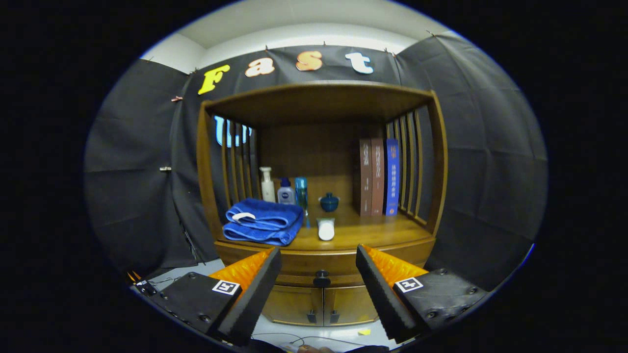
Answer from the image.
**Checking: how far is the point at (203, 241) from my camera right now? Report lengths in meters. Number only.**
1.073

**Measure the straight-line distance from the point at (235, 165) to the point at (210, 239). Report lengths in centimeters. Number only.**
107.7

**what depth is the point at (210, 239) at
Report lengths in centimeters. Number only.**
109.2

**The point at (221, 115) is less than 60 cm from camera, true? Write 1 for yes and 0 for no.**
1

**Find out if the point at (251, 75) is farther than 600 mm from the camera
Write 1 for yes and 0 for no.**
1

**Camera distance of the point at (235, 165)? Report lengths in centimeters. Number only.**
51.3

